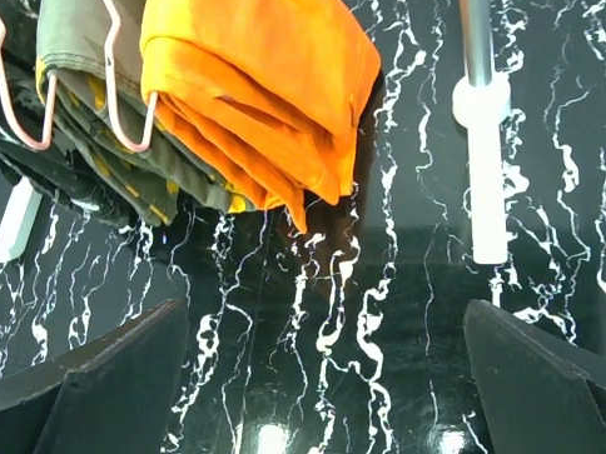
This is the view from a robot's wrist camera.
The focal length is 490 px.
Give me the range from the camera to the spot at (x=492, y=111). No need to be exact.

49 cm

Guess how far the spot at (x=307, y=214) is from the lens. No need to be exact.

53 cm

What distance separates the spot at (x=227, y=305) from the camera? No need to be exact.

52 cm

How far do you reckon the spot at (x=178, y=13) is from the spot at (x=132, y=258)? No need to be exact.

32 cm

How do the spot at (x=132, y=258) and the spot at (x=486, y=70) compare, which is closer to the camera?

the spot at (x=486, y=70)

